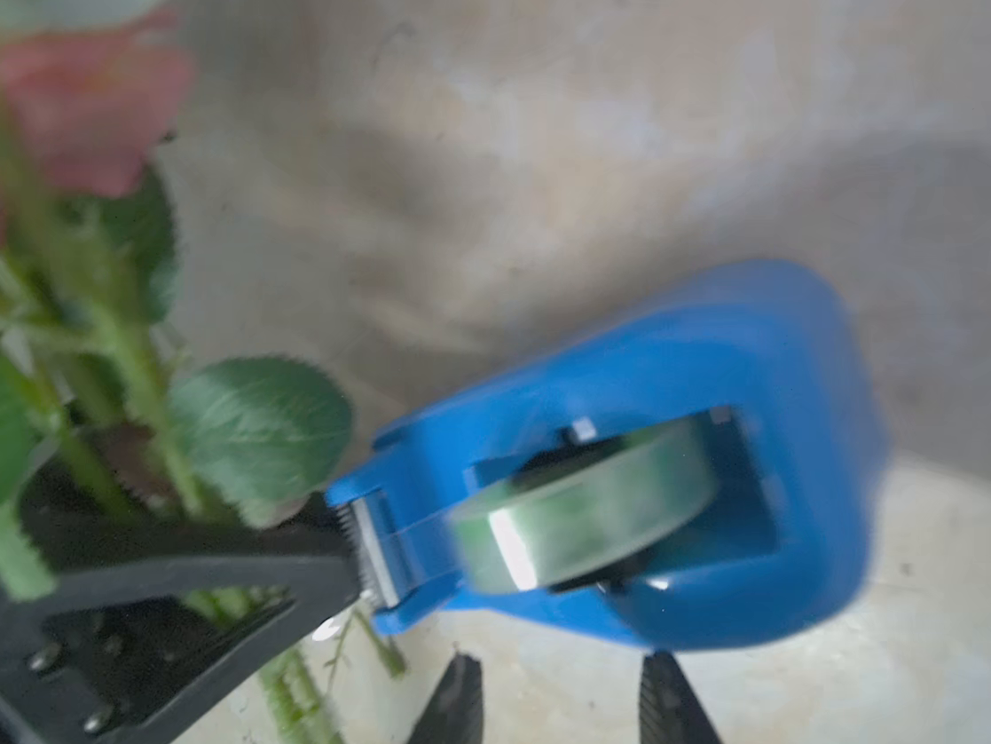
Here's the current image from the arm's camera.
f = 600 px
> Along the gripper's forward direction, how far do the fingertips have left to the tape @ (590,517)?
0.7 cm
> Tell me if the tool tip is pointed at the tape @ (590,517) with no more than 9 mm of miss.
no
